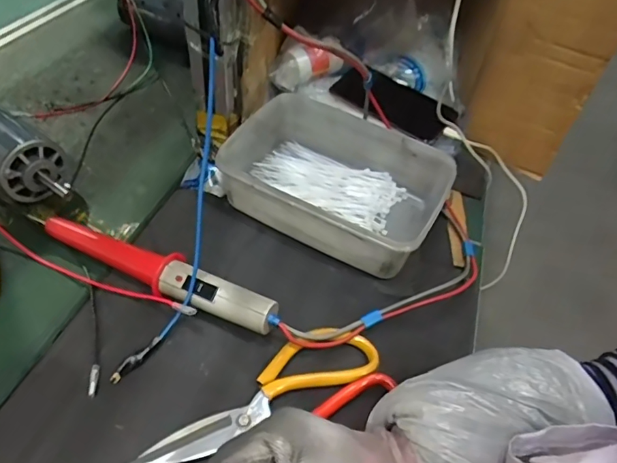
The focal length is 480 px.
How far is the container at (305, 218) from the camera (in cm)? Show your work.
Endpoints: (233, 133), (432, 225)
True span: about 23.6 cm
Span in the image = sqrt((432 - 233)^2 + (225 - 133)^2) = 219 px
Distance = focal length * true span / span in the image = 480 * 23.6 / 219 = 51.7 cm
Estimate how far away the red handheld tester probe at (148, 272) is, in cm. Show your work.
Endpoints: (44, 225), (276, 314)
True span: about 22.8 cm
Span in the image = sqrt((276 - 44)^2 + (314 - 225)^2) = 248 px
Distance = focal length * true span / span in the image = 480 * 22.8 / 248 = 44.1 cm
